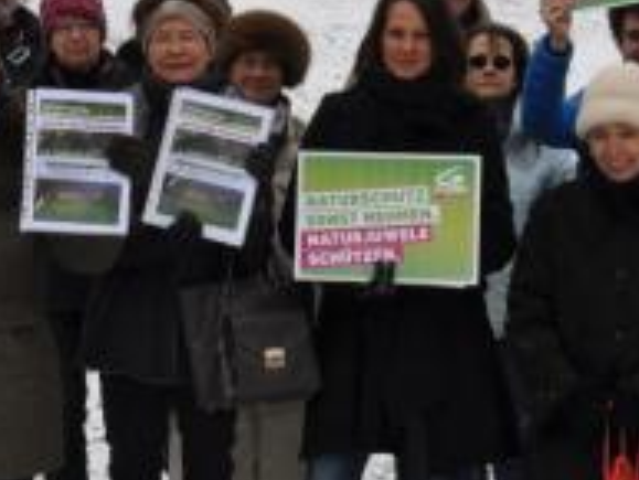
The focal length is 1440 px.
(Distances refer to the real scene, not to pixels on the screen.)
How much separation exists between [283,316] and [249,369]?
241 mm

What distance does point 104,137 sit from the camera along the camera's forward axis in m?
5.13

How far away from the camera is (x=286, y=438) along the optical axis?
560 cm

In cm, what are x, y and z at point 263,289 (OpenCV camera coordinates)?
(-21, 19, 540)

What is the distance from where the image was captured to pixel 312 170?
510cm

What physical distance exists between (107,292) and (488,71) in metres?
1.94

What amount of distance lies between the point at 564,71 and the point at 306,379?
1.72m

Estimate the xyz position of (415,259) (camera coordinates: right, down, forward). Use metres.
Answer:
(0.35, 0.07, 5.15)

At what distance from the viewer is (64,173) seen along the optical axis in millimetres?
5034

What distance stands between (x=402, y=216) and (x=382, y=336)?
0.52 m

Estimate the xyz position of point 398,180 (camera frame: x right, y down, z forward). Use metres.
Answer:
(0.29, -0.21, 5.13)

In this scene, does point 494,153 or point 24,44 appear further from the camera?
point 24,44

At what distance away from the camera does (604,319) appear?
195 inches

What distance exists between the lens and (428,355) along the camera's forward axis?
5.36m

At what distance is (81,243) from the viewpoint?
5.15 m

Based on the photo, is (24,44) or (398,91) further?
(24,44)

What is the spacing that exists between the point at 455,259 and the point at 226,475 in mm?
1277

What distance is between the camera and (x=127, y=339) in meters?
5.40

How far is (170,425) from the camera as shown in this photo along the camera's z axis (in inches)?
232

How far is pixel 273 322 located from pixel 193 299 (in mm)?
306
